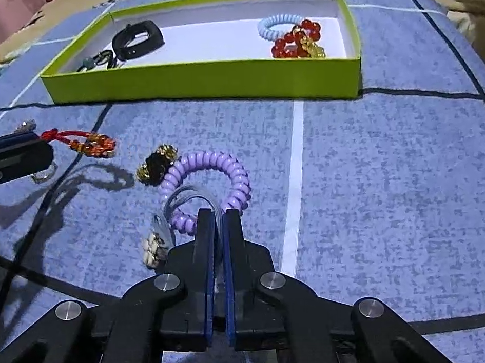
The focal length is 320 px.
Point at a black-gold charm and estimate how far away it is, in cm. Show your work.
Position in the image: (157, 168)
Opposite edges: (141, 182), (175, 148)
Apparent size = sqrt((175 - 141)**2 + (182 - 148)**2) = 48 px
Real size ~ 3.0 cm
Distance from the camera = focal length * real size / apparent size = 320 * 3.0 / 48 = 20.0 cm
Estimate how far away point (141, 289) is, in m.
0.074
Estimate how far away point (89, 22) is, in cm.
45.8
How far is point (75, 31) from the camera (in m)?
0.446
